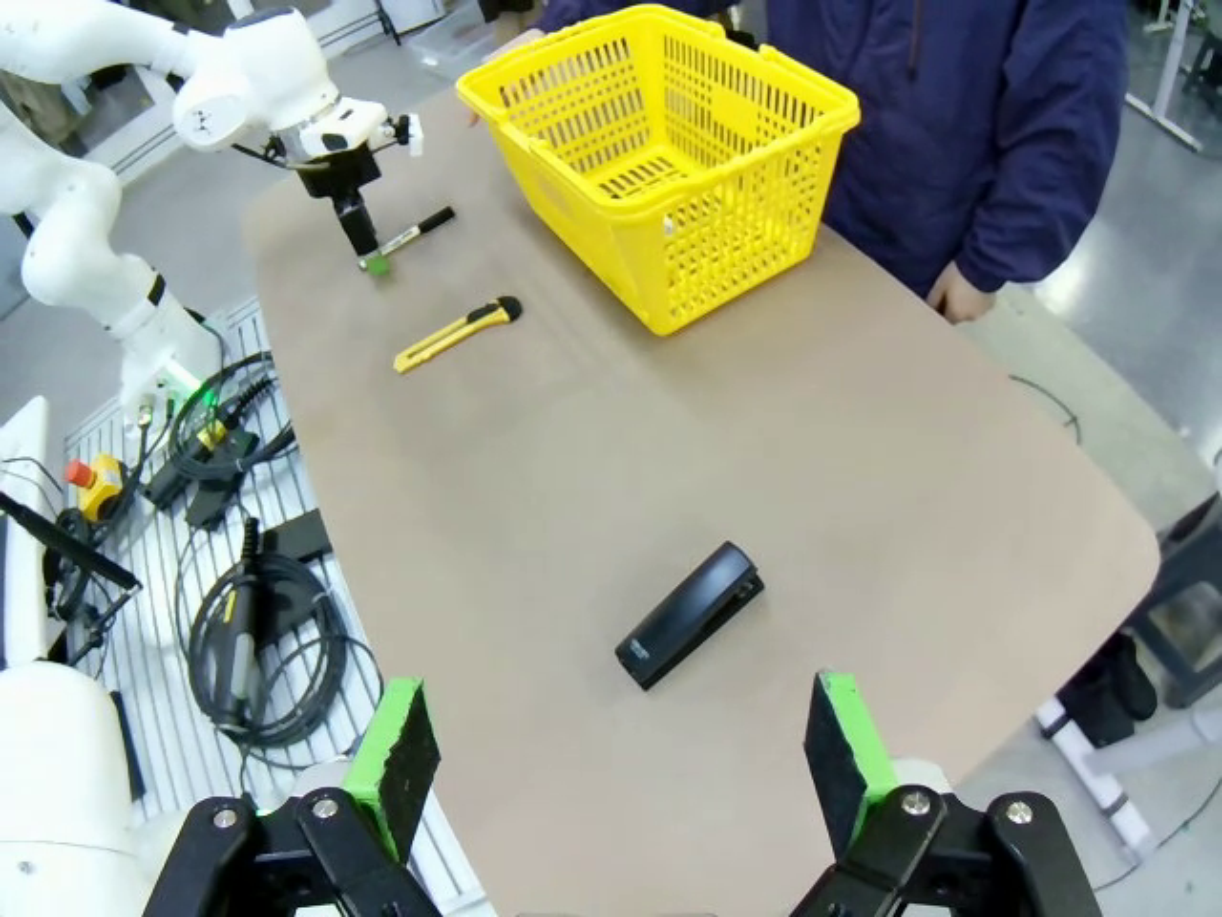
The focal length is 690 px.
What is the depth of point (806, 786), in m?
0.429
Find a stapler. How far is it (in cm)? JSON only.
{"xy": [688, 612], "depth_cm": 46.0}
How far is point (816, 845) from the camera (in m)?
0.406
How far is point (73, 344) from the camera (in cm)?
257.8
